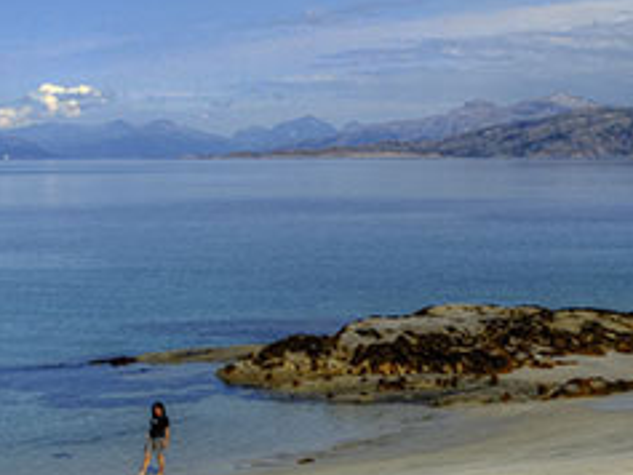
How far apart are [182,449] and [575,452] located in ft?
29.4

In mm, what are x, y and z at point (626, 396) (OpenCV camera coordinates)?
(7931, 4079, 31555)

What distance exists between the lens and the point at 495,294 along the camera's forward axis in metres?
57.2

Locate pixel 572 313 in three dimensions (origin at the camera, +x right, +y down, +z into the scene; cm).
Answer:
(837, 250, 4037)

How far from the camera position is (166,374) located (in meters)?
37.7

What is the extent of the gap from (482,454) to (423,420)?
542 cm

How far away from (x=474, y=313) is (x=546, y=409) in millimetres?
9901

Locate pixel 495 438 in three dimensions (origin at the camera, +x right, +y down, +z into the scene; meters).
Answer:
(4.03, 4.54, 27.88)

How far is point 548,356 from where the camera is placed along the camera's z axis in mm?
36255

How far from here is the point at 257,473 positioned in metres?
25.8

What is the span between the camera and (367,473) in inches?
957

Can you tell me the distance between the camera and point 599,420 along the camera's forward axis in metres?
28.5

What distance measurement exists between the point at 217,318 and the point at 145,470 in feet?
82.0

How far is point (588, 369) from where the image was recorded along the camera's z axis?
1369 inches

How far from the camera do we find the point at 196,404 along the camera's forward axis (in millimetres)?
33450

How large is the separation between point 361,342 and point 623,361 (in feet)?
25.2

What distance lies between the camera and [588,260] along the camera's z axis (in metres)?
74.2
